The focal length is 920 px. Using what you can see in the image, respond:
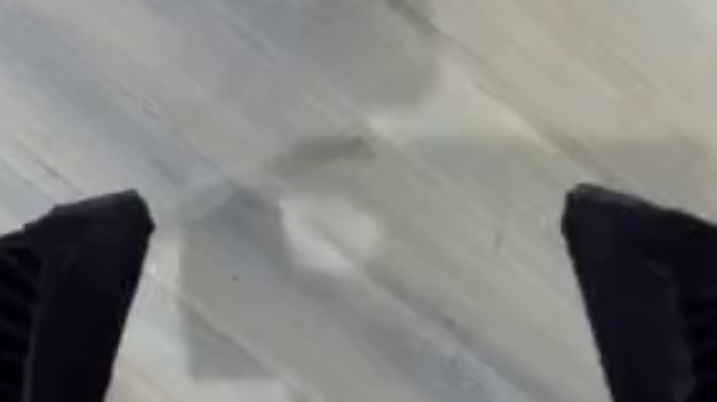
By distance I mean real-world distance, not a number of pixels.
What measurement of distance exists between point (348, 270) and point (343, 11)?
0.344 ft

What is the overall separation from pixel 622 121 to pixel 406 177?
9.1 cm

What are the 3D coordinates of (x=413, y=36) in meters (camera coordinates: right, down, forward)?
(0.022, -0.067, 0.368)

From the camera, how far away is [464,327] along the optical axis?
15.00 inches

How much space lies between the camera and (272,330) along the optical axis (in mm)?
378

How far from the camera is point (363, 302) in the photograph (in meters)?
0.378

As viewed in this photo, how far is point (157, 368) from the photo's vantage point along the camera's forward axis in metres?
0.377

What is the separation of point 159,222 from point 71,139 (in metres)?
0.048

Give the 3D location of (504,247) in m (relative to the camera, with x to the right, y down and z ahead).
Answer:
(0.059, 0.019, 0.378)

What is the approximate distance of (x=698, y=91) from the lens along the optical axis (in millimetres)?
375

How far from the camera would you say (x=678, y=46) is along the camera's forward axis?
14.68 inches

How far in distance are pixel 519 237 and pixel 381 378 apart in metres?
0.081

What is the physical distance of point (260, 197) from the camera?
1.221 feet

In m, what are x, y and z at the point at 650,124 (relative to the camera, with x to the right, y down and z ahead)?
(0.119, -0.032, 0.376)

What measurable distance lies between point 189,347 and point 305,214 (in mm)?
72

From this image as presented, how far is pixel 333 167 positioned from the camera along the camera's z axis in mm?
372

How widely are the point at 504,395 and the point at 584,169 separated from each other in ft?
0.324

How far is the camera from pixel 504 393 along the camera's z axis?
38.4 cm
